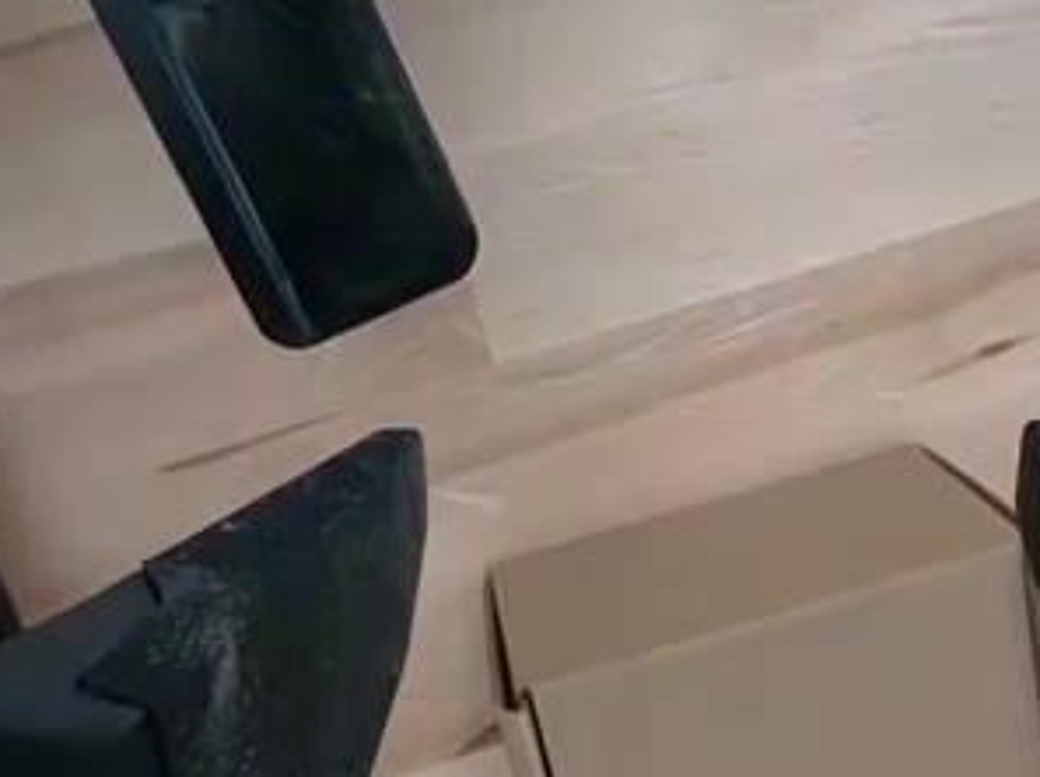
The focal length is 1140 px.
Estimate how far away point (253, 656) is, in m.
0.071
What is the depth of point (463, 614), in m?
0.253
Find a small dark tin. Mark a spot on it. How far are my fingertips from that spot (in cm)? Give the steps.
Where the fingertips would meet: pixel (707, 474), depth ~ 11.0 cm
Small dark tin: pixel (278, 99), depth ~ 14.3 cm
Ahead = object depth - fingertip depth = 14.3 - 11.0 = 3.3 cm
Right of the fingertips ~ -5.1 cm
Down from the fingertips ~ -4.1 cm
Total distance = sqrt(ahead**2 + right**2 + down**2) = sqrt(3.3**2 + (-5.1)**2 + (-4.1)**2) = 7.3 cm
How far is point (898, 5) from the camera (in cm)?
23.9
